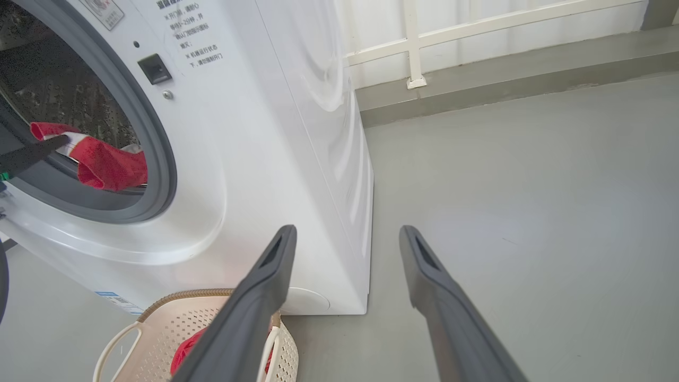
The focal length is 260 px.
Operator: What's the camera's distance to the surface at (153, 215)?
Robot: 35.8 centimeters
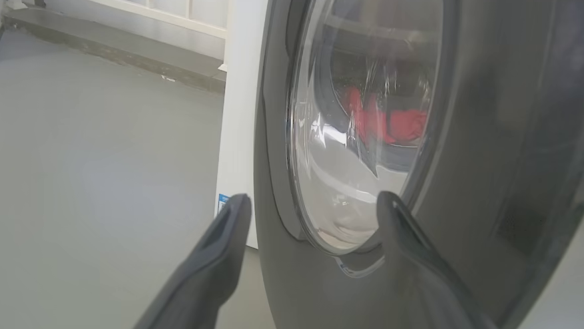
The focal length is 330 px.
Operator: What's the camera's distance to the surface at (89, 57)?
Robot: 125.6 centimeters
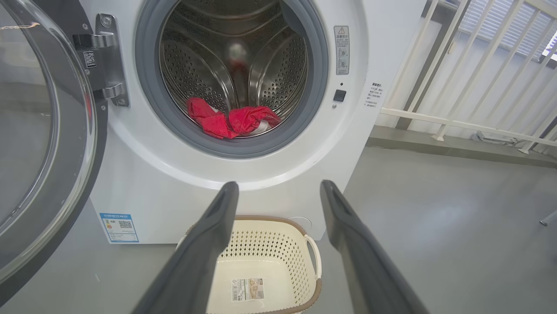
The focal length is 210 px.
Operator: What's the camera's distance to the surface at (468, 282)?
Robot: 72.7 centimeters
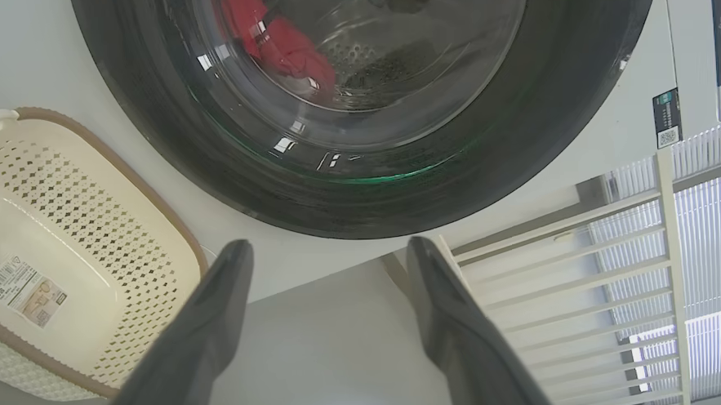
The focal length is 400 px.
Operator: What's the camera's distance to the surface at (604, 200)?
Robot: 149.6 centimeters
